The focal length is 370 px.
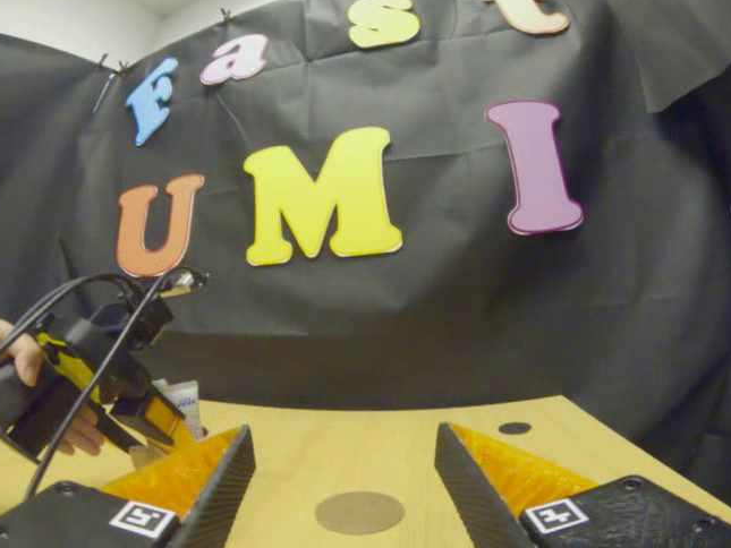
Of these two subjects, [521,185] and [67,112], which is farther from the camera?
[67,112]

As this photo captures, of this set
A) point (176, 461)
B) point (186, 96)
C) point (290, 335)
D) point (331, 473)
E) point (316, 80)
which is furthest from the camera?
point (186, 96)

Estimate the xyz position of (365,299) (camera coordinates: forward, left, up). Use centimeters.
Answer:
(69.5, 0.0, -5.5)

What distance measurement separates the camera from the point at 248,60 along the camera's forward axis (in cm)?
93.6

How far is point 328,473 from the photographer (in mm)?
409

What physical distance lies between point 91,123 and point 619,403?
216.2 cm

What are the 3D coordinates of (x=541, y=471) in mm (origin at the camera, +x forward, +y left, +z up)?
(94, -60, -75)

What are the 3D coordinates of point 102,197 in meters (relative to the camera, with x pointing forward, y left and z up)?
(1.032, 0.943, 0.310)

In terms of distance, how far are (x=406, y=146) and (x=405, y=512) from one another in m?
0.72

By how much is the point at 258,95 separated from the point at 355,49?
1.025 ft

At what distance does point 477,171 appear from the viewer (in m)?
0.64

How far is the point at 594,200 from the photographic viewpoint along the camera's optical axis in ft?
1.84

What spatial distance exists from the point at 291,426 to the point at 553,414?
0.46 m

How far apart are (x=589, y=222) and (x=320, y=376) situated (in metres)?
0.62

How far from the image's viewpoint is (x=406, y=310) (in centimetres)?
67.0

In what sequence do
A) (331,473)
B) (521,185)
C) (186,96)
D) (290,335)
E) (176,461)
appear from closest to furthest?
(176,461) → (331,473) → (521,185) → (290,335) → (186,96)

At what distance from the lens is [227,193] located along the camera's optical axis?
2.779 ft

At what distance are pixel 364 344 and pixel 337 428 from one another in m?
0.19

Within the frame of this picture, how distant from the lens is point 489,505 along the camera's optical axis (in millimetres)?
82

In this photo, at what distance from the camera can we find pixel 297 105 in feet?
2.75

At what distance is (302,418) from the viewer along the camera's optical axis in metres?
0.64

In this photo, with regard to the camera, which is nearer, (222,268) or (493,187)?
(493,187)

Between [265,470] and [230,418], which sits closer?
[265,470]
